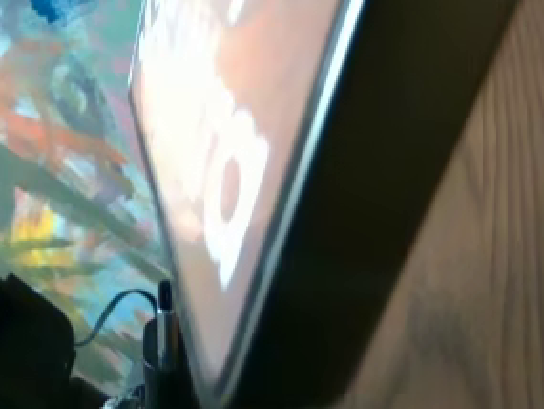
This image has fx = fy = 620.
What's the camera's distance to point (474, 339) (metres)? 0.310 m
What depth does the camera see point (88, 211) at (metres)? 1.122 m
Point (117, 264) vs point (439, 243): how much deeper into the scene is the first (metres)? 0.836 m
Point (432, 228) farther than point (445, 337) by (metres)? 0.061 m
Could you estimate how far point (541, 37) is from the camera (metres)? 0.438 m
